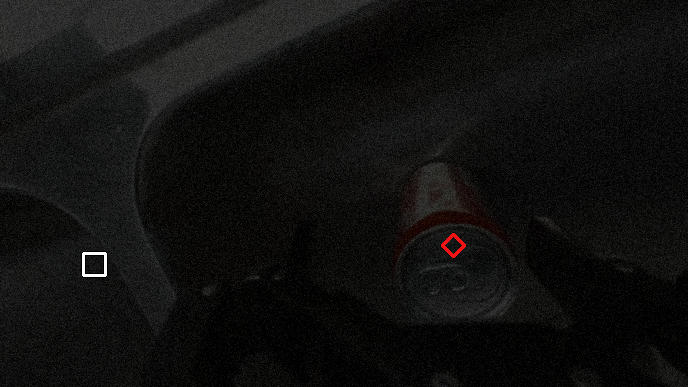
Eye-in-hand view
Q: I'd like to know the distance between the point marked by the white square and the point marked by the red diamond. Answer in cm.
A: Straight line: 31.6cm.
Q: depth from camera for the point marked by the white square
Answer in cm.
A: Looks like 34.0cm.
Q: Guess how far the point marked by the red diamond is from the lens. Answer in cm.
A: I'd say 17.3cm.
